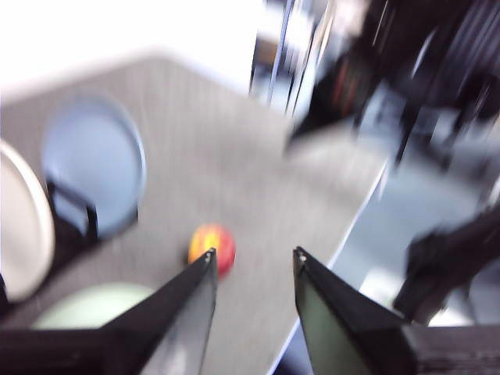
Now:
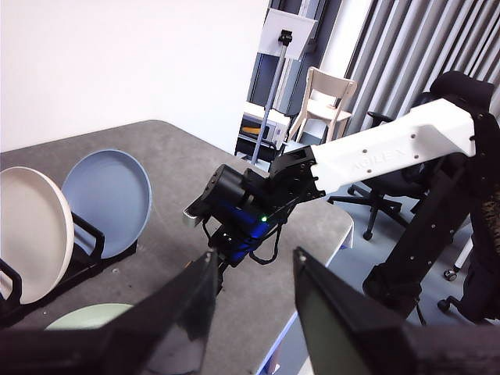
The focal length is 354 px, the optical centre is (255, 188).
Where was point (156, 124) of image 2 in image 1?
[155, 64]
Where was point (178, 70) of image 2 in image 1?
out of view
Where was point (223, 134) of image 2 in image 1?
[236, 68]
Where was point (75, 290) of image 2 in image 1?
[71, 269]
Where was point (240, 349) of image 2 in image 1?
[259, 330]
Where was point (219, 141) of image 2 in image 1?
[229, 79]
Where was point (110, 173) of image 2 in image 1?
[97, 132]
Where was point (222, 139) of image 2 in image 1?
[233, 74]
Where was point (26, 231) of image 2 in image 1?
[4, 210]
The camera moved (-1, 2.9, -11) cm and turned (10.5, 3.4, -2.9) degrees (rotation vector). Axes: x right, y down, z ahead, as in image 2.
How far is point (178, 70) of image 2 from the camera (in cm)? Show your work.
Same point in image 1: out of view, so can't triangulate
Depth by eye ≈ 120.0 cm
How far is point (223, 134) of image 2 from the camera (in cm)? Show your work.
Same point in image 1: (236, 68)
Lens distortion: small
With the camera's turn undone = (236, 68) rotated by (-10.5, -3.4, 2.9) degrees = (220, 135)
Disparity in x = 220 - 223 = -3 px, too small to triangulate
Depth by eye ≈ 162.7 cm
